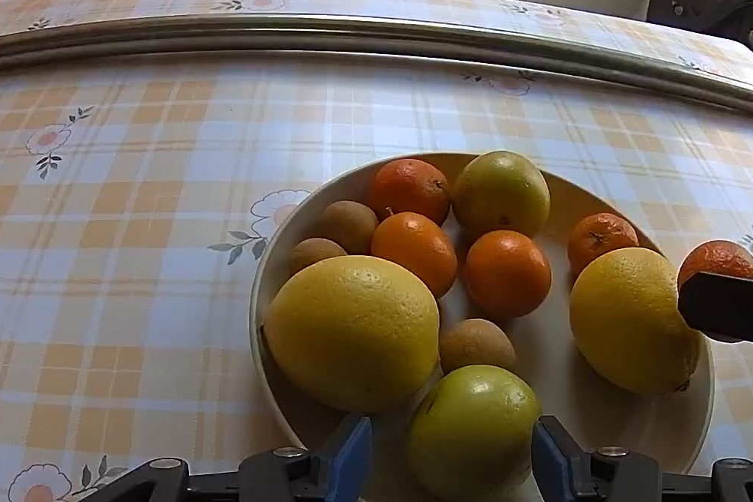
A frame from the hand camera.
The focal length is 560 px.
Cropping away the half of the image without the part of the bowl at (669, 428), which half would be kept, right or left? Format: JSON
=> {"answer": "right"}
If the items were listed from top to bottom as they appear in the image, would the orange at (406, 238) come before the yellow-green round fruit at (348, 326)? Format: JSON
=> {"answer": "yes"}
